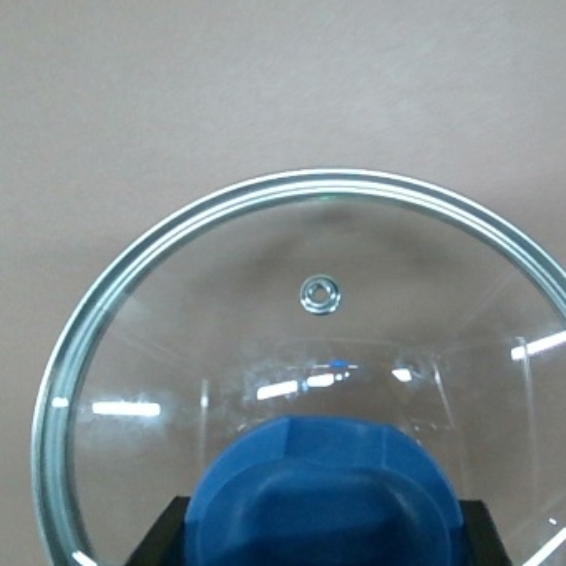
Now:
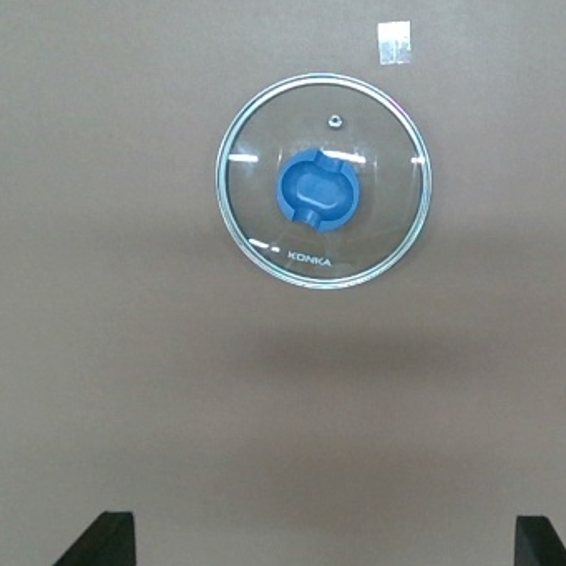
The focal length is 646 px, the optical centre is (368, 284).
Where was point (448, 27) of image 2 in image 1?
[410, 163]
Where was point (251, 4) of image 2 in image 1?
[68, 182]
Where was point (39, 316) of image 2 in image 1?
out of view
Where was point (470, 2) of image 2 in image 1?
[440, 116]
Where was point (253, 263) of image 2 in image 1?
out of view
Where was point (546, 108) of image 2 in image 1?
out of view
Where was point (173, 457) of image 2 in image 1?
out of view
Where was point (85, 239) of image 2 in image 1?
out of view
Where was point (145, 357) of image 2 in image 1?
out of view
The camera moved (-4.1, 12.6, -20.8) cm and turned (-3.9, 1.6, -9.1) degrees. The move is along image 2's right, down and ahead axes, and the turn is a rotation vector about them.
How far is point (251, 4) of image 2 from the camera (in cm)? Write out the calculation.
Same point in image 1: (68, 182)
Lens distortion: small
With the camera's turn undone = (68, 182) rotated by (3.9, -1.6, 9.1) degrees = (65, 86)
Parallax in x = 65 - 251 = -186 px
Pixels from centre = 65 - 368 = -303 px
Depth = (focal length * move right - pixels from centre * move ahead) / parallax = (646 * (-4.1) - (-303) * (-20.8)) / (-186) = (-2648.6 - 6302.4) / (-186) = -8951 / (-186) = 48.1 cm
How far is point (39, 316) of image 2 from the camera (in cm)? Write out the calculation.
Same point in image 1: out of view, so can't triangulate
Depth by eye ~ 54.3 cm
